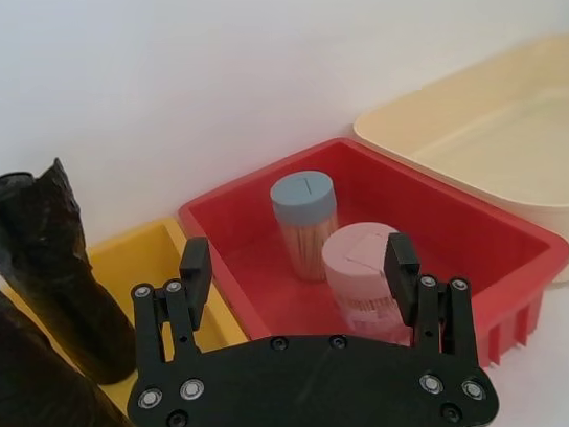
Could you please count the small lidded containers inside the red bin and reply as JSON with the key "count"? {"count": 2}
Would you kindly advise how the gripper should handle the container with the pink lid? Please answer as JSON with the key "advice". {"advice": "Grip it gently around the sides, keep it upright and lift it slowly clear of the bin walls."}
If I drew a straight line from pixel (208,5) to the blue-lidded jar at pixel (303,219), how long would it be? approx. 194 mm
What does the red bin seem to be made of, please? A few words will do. Most likely plastic
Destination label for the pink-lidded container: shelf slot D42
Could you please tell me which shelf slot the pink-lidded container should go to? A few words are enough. Shelf slot D42
